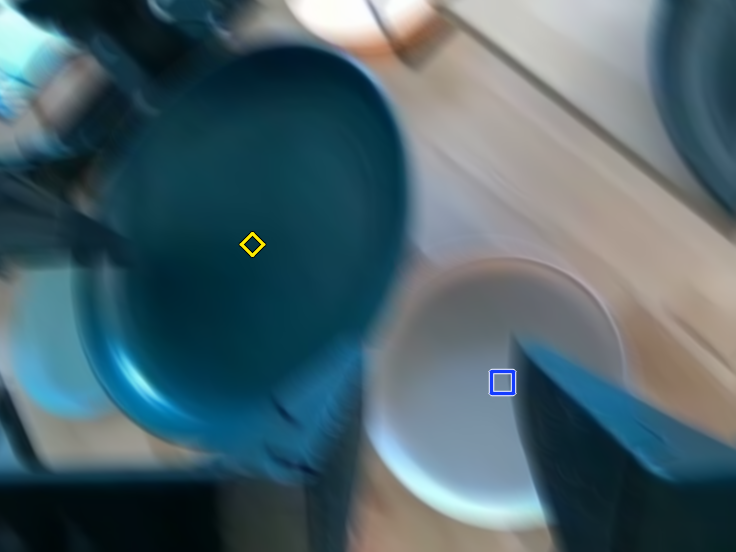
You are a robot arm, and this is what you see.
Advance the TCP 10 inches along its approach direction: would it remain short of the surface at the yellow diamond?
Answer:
no
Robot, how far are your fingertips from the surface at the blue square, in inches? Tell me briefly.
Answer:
It's 10.3 inches.
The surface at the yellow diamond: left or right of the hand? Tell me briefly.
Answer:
Looks like left.
